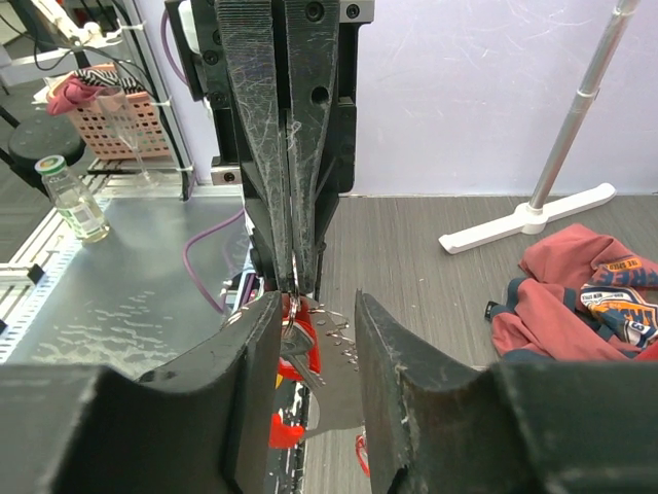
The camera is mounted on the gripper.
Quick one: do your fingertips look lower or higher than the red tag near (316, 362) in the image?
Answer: higher
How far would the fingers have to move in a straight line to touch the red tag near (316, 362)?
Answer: about 1.8 inches
